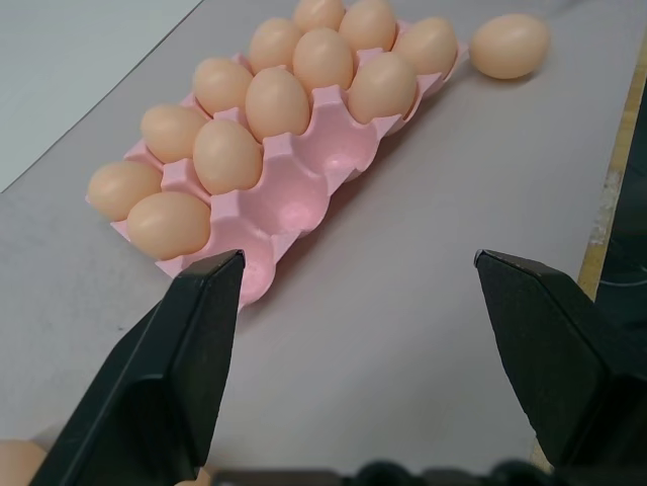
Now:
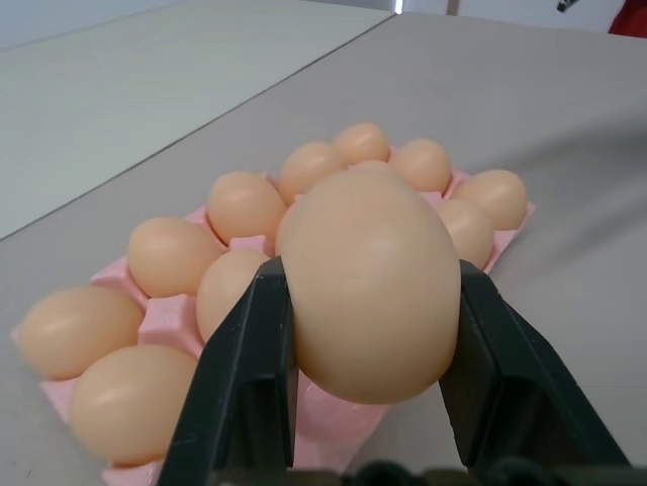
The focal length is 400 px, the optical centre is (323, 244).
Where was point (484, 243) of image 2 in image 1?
[406, 88]
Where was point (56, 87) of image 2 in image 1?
out of view
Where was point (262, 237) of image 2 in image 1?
[235, 108]
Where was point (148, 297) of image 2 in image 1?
[163, 163]
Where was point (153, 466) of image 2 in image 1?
[181, 256]
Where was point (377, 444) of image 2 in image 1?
[326, 240]
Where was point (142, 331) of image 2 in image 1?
[162, 185]
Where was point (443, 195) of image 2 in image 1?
[387, 49]
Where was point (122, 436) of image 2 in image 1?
[161, 242]
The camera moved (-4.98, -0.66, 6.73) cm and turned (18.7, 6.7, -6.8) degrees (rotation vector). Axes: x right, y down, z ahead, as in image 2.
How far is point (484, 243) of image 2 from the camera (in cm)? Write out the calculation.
Same point in image 1: (406, 88)
Lens distortion: small
Corrected for the turn = (406, 88) rotated by (-18.7, -6.7, 6.8) degrees = (363, 234)
Disparity in x = 363 - 484 = -121 px
Pixels from centre = 363 - 323 = 40 px
Depth = (focal length * move right - pixels from centre * move ahead) / disparity = (400 * (-4.98) - 40 * 6.73) / (-121) = (-1992 - 269.2) / (-121) = -2261.2 / (-121) = 18.7 cm
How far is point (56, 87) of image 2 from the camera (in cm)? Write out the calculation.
Same point in image 1: out of view, so can't triangulate
Estimated depth: about 41.7 cm
